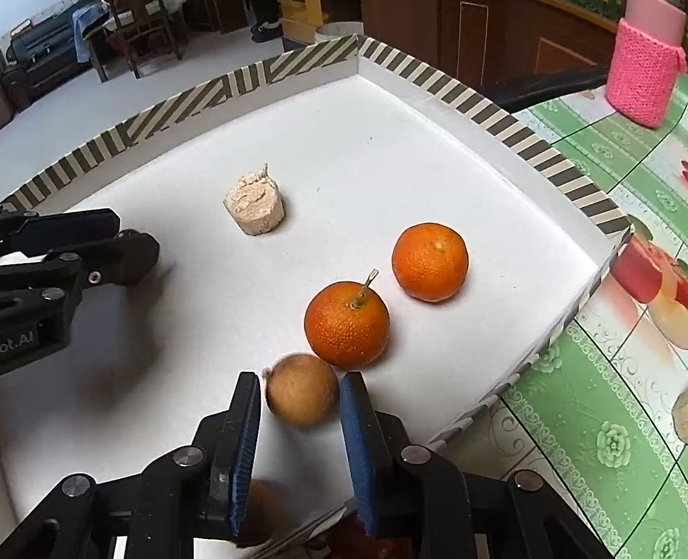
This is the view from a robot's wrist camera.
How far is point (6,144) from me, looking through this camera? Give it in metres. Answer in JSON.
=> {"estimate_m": 2.124}
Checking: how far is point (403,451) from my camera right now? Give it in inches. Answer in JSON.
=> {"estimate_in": 3.2}
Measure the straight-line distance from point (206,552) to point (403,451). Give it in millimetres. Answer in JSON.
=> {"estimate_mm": 85}
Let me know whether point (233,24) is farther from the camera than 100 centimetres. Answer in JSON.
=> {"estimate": true}
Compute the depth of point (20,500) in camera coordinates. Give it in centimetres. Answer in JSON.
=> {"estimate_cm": 9.9}
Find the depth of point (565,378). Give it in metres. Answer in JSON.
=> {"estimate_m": 0.143}
